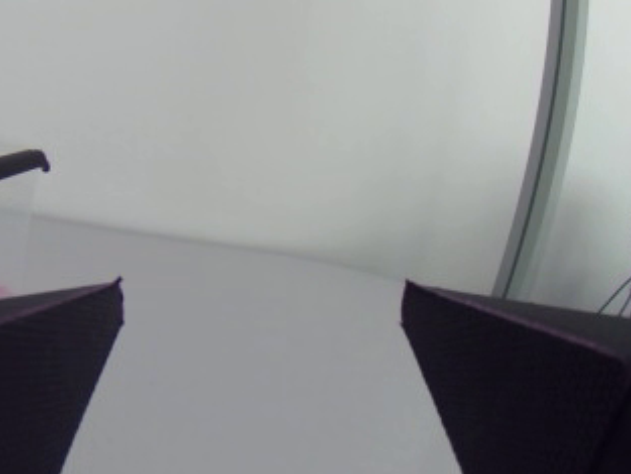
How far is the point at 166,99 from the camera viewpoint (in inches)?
28.01

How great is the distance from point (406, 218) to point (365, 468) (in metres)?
0.62

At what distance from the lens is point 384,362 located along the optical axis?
1.688 ft

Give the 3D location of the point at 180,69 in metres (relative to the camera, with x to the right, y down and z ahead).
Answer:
(-0.223, -0.276, 0.701)

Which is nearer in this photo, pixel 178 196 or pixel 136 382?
pixel 136 382

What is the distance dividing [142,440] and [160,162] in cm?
53.6

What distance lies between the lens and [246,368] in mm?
448

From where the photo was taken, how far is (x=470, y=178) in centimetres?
90.9

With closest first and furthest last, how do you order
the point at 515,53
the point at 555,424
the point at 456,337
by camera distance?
the point at 555,424 < the point at 456,337 < the point at 515,53

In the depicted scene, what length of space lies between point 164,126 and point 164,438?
55.0cm

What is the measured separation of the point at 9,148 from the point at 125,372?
0.853 ft

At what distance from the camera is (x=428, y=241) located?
36.44 inches

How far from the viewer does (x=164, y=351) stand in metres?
0.44

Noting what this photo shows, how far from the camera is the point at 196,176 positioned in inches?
30.14

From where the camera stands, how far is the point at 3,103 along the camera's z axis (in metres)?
0.64

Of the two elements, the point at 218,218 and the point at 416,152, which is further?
the point at 416,152

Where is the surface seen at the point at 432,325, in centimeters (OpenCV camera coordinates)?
(2.5, 1.9, 9.4)

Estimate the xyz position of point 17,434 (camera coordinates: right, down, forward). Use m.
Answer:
(-0.044, 0.033, 0.055)

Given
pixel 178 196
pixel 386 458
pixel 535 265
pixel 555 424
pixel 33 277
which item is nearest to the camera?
pixel 555 424

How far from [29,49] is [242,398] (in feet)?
2.16

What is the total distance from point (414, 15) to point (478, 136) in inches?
10.93

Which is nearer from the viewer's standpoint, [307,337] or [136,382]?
[136,382]

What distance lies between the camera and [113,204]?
0.74 meters
